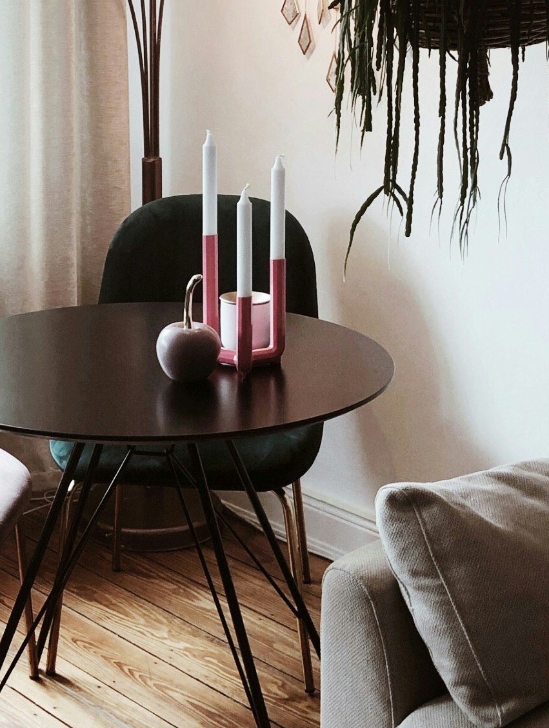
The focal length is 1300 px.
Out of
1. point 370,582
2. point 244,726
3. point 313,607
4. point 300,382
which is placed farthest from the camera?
point 313,607

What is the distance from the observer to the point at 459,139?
228 centimetres

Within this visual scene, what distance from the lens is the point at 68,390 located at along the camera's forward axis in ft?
6.35

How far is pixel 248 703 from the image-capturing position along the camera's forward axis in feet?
8.32

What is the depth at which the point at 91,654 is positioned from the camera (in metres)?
2.67

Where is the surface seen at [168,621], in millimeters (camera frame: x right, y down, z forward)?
(-227, 538, 2817)

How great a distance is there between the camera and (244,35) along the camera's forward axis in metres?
3.14

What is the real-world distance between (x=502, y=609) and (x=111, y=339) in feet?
3.09

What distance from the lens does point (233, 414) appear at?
187 cm

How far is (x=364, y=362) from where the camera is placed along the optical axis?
2149mm

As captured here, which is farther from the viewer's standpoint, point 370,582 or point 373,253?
point 373,253

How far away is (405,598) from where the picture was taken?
5.35ft

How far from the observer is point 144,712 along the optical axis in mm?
2466

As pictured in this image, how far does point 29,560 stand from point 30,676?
648 mm

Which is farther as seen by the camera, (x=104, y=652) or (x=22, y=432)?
(x=104, y=652)

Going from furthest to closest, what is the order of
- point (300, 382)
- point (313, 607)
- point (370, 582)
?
point (313, 607) → point (300, 382) → point (370, 582)

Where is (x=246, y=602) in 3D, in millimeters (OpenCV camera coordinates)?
(-64, 513, 2917)

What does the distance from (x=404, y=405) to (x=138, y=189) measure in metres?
1.00

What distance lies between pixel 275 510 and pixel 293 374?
4.33 feet

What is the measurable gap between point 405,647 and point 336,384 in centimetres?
49

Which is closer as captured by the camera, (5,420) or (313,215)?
(5,420)

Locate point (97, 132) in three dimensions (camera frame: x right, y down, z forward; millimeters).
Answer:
(-443, -580, 3204)

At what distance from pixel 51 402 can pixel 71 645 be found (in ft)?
3.22
